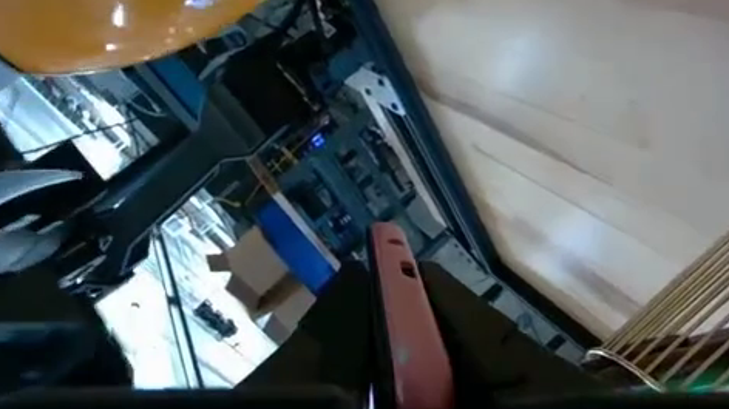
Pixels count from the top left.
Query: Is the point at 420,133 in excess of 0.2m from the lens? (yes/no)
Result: yes
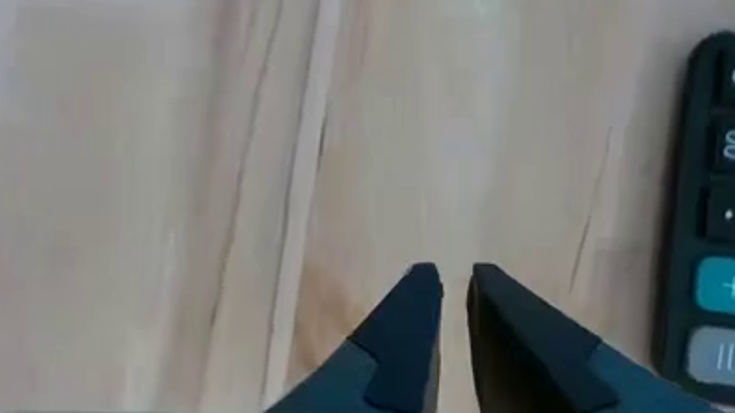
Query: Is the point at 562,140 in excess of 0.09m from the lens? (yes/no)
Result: yes
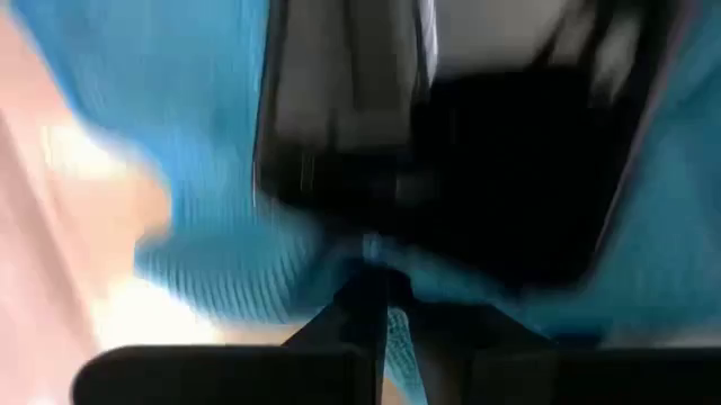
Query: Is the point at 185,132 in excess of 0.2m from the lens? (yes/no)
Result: no
